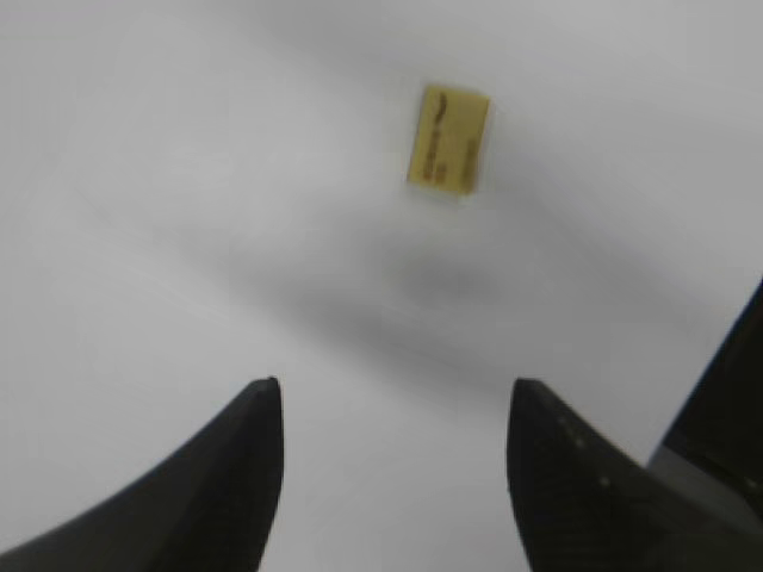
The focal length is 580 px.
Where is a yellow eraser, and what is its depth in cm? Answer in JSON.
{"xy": [454, 113], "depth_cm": 18.6}
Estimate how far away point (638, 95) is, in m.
0.19
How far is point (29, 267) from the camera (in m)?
0.20
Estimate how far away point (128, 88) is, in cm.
19.3
